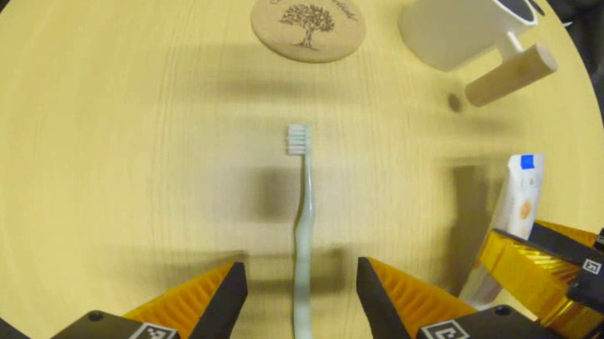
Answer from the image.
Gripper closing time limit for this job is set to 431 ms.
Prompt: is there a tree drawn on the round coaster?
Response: Yes, the coaster has a tree printed on it.

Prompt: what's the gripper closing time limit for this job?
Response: The closing time limit is 431 ms.

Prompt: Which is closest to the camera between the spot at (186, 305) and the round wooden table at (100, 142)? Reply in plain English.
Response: Depth-wise, of the spot at (186, 305) and the round wooden table at (100, 142), the nearer is the spot at (186, 305).

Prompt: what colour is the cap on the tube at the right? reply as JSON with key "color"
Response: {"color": "blue"}

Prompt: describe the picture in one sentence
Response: A pale toothbrush lies on a light wooden table between two gripper fingers, with a round tree-print coaster and a white cup at the top and a white tube held by another gripper at the right.

